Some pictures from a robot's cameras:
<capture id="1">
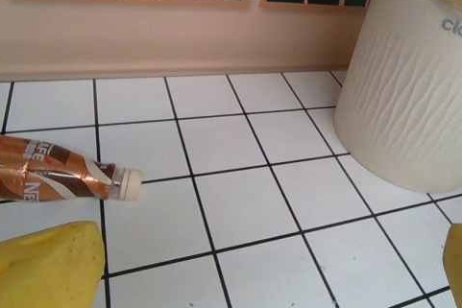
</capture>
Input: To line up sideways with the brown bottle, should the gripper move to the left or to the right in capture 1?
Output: left
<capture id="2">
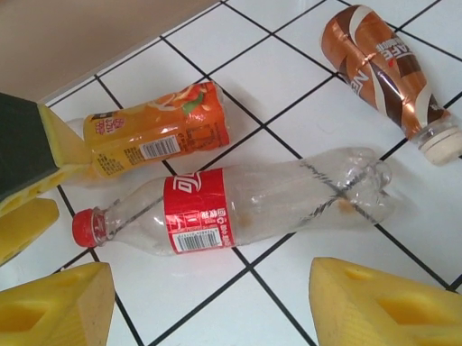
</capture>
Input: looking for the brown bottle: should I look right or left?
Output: right
